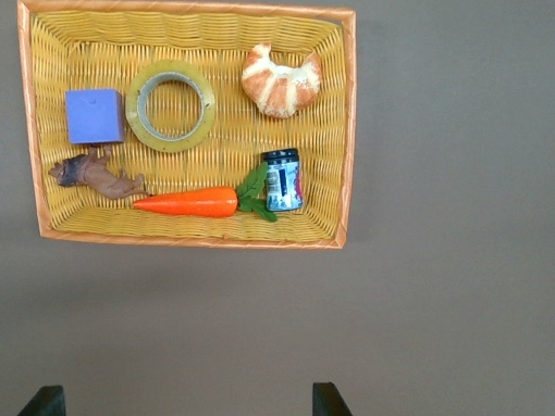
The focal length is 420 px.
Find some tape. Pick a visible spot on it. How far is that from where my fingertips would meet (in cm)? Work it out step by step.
Where the fingertips would meet: at (189, 390), depth ≈ 16.4 cm
Tape: at (163, 72), depth ≈ 50.9 cm
Forward = object depth - fingertip depth = 50.9 - 16.4 = 34.5 cm
Right of the fingertips ≈ -5.5 cm
Down from the fingertips ≈ -26.1 cm
Distance = √(forward² + right² + down²) = √(34.5² + (-5.5)² + (-26.1)²) = 43.6 cm
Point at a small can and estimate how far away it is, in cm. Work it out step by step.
Location: (284, 191)
Opposite edges: (279, 150), (285, 210)
Apparent span = √((285 - 279)² + (210 - 150)²) = 60 px
True span ≈ 7.6 cm
Distance from the camera = focal length × true span / apparent span = 420 × 7.6 / 60 = 53.2 cm
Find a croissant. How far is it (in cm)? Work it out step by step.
Location: (282, 89)
Opposite edges: (241, 74), (319, 90)
Apparent span = √((319 - 241)² + (90 - 74)²) = 80 px
True span ≈ 9.9 cm
Distance from the camera = focal length × true span / apparent span = 420 × 9.9 / 80 = 52.0 cm
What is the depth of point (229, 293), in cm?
62.0
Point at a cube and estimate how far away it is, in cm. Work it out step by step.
Location: (93, 110)
Opposite edges: (68, 118), (122, 114)
Apparent span = √((122 - 68)² + (118 - 114)²) = 54 px
True span ≈ 6.5 cm
Distance from the camera = focal length × true span / apparent span = 420 × 6.5 / 54 = 50.6 cm
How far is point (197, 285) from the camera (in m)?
0.618
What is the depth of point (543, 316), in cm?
62.7
